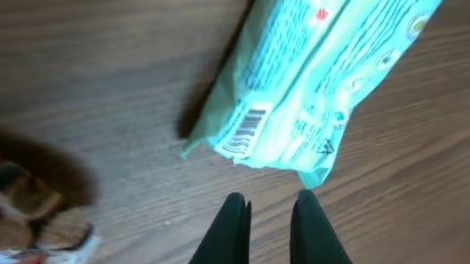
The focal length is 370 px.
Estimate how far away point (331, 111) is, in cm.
16.9
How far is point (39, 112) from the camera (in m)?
0.143
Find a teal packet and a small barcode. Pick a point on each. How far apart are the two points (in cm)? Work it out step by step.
Teal packet: at (321, 46), depth ≈ 14.8 cm
Small barcode: at (247, 128), depth ≈ 15.8 cm
Difference in the image plane ≈ 4.5 cm
Depth difference = 15.8 - 14.8 = 1.0 cm
Straight-line distance = sqrt(difference in the image plane^2 + depth difference^2) = sqrt(4.5^2 + 1.0^2) = 4.6 cm
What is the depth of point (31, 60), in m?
0.134
